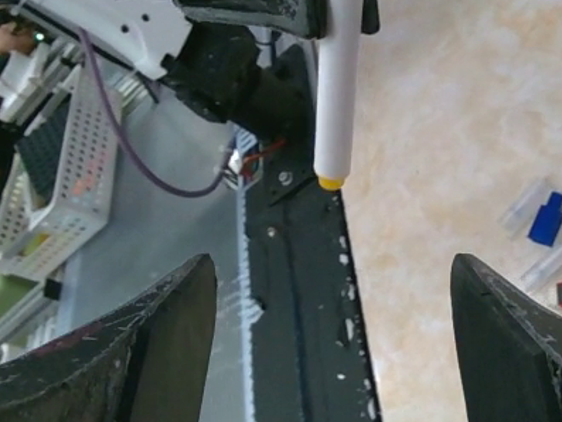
(1) what is distance between point (288, 99) and point (537, 414)
Measure in mm.
Solution: 551 millimetres
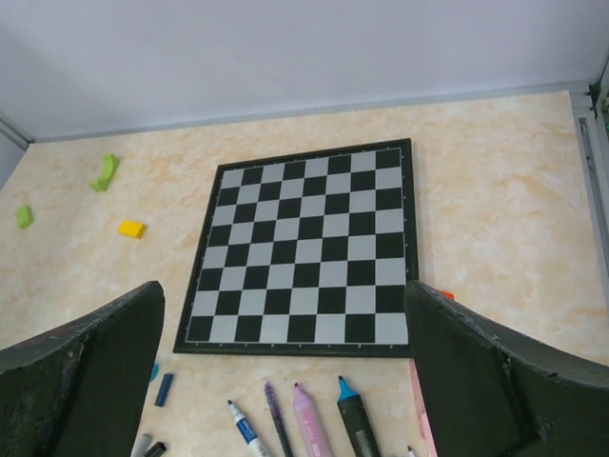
(2) what is distance between point (155, 89) and point (196, 182)
Measure in mm.
Solution: 210 millimetres
